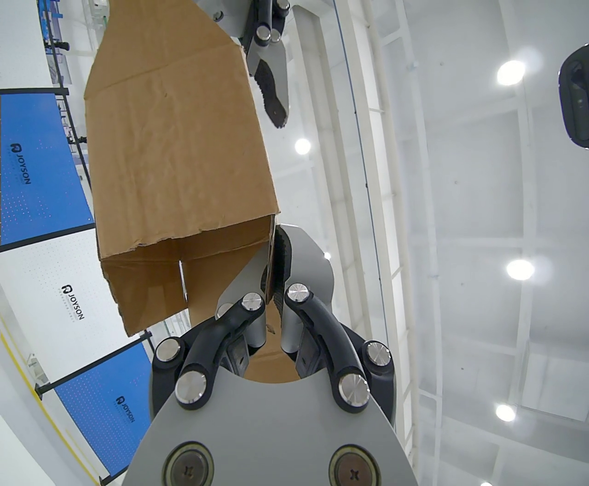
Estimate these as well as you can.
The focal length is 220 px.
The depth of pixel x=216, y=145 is 3.8in.
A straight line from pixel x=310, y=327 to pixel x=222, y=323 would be 1.2in long.
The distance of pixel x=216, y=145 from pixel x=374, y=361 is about 4.0in.
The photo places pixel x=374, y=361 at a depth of 2.7in.
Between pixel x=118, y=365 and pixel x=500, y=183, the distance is 212.4in.
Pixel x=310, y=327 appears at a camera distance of 3.0in.
